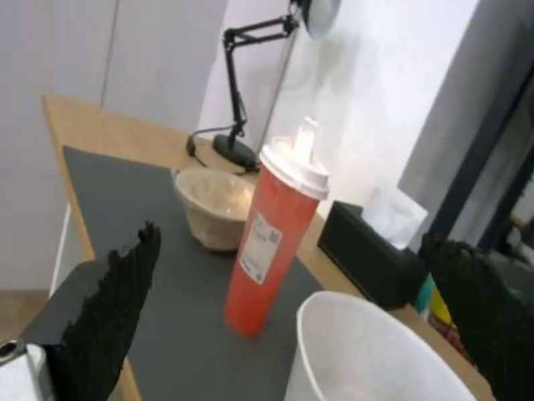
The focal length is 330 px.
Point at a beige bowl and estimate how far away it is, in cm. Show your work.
Position in the image: (217, 197)
Endpoints: (201, 242), (217, 171)
Apparent span = √((217 − 201)² + (242 − 171)²) = 73 px
Physical span ≈ 13.5 cm
Depth = focal length × physical span / apparent span = 330 × 13.5 / 73 = 61.0 cm
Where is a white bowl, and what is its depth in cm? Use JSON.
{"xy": [362, 367], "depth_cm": 42.7}
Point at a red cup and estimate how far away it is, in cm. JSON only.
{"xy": [291, 189], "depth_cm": 35.4}
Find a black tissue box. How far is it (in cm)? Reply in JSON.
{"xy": [386, 274], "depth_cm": 66.9}
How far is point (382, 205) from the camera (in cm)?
76.0
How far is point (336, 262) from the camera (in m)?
0.756
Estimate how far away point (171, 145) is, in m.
0.851
